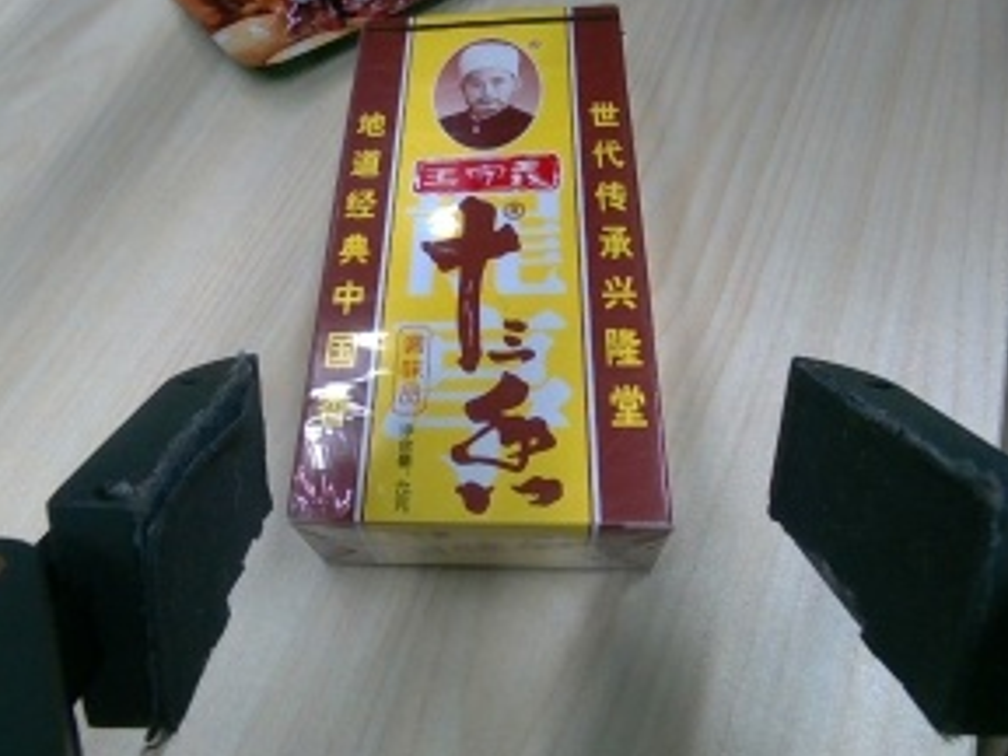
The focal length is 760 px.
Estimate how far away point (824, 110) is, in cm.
18.0
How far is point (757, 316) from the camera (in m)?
0.154
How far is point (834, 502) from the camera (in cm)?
8.6
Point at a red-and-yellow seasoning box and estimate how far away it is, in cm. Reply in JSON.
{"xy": [484, 453], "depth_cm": 11.9}
